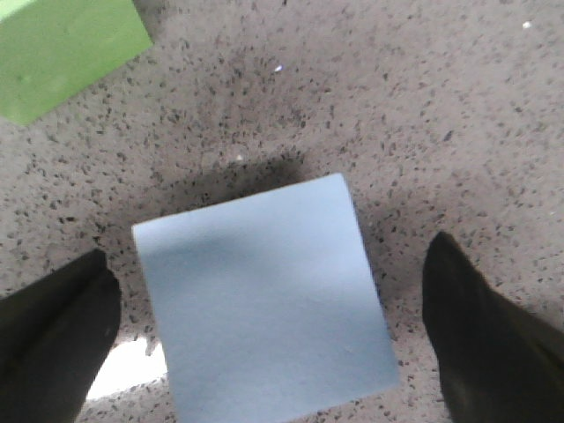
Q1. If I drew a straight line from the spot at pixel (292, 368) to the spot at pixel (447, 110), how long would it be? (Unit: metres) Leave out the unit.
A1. 0.131

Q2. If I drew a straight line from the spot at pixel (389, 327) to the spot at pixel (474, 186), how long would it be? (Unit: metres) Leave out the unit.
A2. 0.070

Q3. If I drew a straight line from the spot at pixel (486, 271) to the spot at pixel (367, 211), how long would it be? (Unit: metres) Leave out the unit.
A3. 0.056

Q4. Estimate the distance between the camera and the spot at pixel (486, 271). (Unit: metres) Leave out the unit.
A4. 0.184

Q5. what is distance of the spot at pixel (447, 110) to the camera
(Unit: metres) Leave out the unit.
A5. 0.188

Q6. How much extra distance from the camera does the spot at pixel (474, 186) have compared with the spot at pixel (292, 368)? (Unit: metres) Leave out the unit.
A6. 0.074

